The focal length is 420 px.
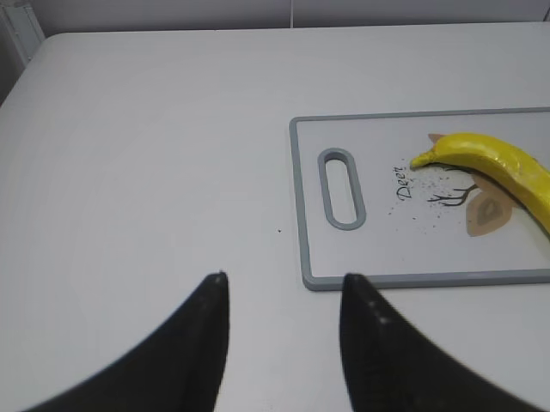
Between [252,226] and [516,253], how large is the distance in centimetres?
24.2

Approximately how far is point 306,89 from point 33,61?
15.72 inches

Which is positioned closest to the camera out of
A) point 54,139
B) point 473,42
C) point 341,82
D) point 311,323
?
point 311,323

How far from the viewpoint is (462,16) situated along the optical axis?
0.665 meters

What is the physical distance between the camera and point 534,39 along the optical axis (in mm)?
615

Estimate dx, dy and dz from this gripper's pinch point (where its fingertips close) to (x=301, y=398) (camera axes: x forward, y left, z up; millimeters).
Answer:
(193, -15, -119)

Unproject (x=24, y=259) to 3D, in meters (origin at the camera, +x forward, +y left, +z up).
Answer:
(0.396, 0.235, -0.062)

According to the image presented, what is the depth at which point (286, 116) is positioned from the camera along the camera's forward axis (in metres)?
0.520

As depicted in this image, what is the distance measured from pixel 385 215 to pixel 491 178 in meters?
0.125

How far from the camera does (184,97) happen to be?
550 millimetres

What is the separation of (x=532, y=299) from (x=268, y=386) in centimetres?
23.3

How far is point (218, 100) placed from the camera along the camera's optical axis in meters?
0.544

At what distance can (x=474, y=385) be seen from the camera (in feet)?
0.224

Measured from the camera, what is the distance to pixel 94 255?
0.397 meters

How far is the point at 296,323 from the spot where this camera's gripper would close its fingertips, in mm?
242

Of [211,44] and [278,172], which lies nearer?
[278,172]

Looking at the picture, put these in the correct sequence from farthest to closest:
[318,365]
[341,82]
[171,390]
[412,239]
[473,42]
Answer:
[473,42] > [341,82] > [412,239] > [318,365] > [171,390]

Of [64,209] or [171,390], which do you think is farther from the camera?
[64,209]

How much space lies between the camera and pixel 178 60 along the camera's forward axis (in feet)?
1.992

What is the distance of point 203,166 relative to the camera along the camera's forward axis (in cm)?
46.9

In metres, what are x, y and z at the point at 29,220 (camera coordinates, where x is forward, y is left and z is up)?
(0.426, 0.248, -0.027)

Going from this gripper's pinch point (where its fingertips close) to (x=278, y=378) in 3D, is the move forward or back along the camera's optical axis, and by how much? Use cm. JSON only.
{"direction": "forward", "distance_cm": 20.2}

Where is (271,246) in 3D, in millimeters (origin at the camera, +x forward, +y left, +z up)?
(398, 6, -50)

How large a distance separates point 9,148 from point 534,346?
56.6 centimetres

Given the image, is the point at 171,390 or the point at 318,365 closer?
the point at 171,390

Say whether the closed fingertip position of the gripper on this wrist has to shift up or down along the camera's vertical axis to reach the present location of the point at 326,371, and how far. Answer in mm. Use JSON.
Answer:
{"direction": "down", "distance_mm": 104}

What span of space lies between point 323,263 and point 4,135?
1.354 ft
